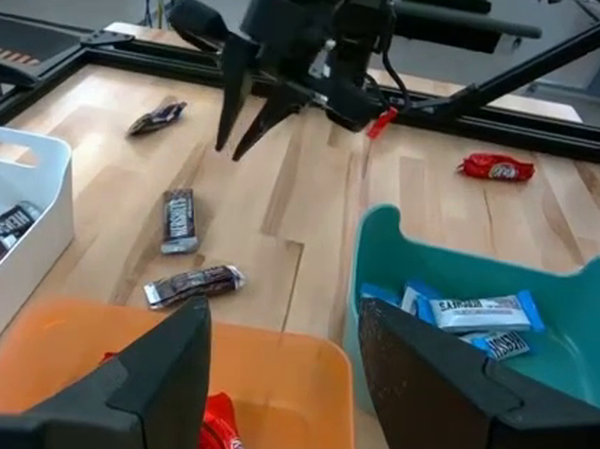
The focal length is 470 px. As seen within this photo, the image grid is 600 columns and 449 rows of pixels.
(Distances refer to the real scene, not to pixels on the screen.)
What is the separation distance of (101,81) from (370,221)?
0.451m

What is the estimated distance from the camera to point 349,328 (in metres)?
0.285

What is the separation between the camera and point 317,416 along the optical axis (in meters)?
0.289

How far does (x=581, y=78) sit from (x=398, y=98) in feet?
11.062

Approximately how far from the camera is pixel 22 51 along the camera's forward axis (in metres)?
2.615

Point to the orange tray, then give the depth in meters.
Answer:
(284, 368), 0.279 meters

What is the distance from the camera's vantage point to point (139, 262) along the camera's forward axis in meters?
0.375

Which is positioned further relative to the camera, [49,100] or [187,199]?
[49,100]

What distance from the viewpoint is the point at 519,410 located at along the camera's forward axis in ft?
0.202

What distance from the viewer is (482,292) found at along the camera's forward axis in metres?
0.385

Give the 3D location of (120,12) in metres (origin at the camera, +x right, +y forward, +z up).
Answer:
(-1.316, 3.325, 1.562)

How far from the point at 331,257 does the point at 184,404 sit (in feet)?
1.137

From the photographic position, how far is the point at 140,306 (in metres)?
0.340

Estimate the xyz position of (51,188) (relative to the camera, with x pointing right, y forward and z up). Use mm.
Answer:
(-206, 367, 30)

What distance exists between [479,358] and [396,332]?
0.015 meters

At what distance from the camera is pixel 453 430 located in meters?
0.070

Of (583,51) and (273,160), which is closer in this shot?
(273,160)

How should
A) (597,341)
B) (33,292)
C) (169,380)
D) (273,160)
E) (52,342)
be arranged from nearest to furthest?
(169,380)
(52,342)
(33,292)
(597,341)
(273,160)
